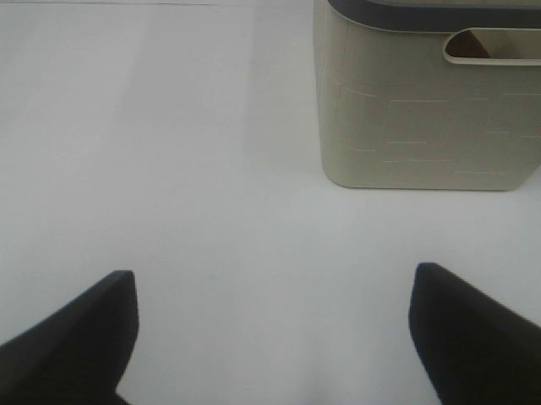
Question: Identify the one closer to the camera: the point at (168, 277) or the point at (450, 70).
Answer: the point at (450, 70)

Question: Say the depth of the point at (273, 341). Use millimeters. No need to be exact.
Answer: 347 millimeters

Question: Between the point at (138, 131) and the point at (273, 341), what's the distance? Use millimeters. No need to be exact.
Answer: 292 millimeters

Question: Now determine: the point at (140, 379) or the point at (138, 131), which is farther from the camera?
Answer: the point at (138, 131)

